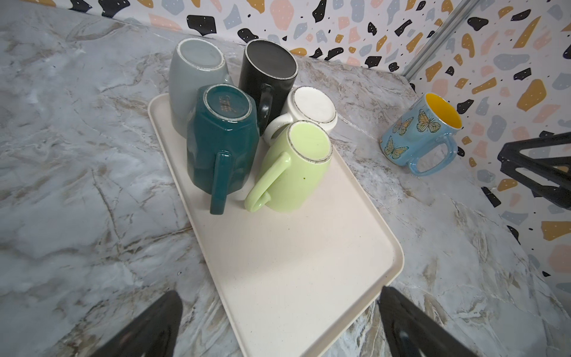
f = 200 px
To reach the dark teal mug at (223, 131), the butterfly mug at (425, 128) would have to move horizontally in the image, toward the left.
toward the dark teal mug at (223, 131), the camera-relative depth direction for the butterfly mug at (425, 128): closer
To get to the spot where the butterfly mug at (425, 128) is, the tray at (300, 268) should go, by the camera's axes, 22.9 cm to the right, 19.5 cm up and 9.1 cm forward.
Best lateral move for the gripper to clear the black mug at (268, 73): right.
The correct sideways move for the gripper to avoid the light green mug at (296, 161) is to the left.
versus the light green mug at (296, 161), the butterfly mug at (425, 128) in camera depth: farther
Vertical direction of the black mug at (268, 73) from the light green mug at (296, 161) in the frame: up
